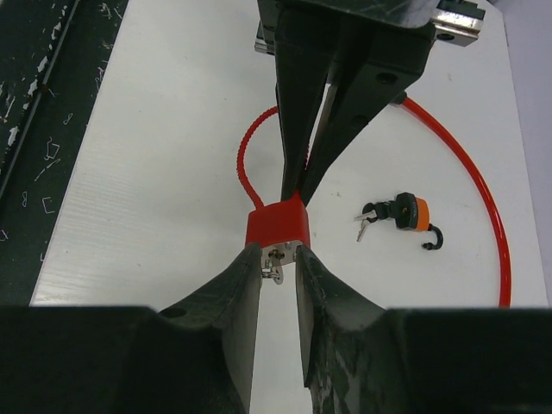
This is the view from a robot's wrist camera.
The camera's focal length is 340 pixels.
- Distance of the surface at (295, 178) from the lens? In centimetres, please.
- 18.9 cm
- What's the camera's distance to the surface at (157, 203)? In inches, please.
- 11.8 in
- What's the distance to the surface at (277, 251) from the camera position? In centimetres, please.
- 17.0 cm
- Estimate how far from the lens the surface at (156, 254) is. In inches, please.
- 11.4 in
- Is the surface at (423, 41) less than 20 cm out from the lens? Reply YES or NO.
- YES
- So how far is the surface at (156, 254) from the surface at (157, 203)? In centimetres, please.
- 4.5 cm
